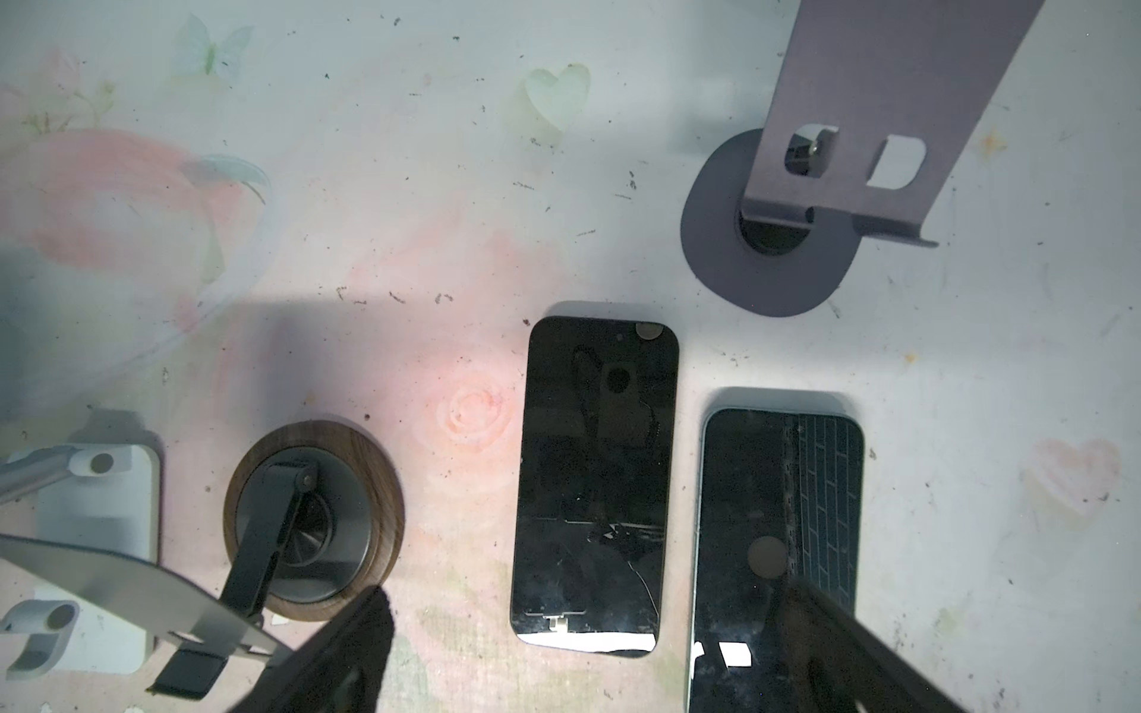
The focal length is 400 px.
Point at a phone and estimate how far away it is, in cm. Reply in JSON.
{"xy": [599, 394], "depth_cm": 19.4}
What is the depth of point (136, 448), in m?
0.21
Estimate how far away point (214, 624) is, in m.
0.14
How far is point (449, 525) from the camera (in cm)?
20.4
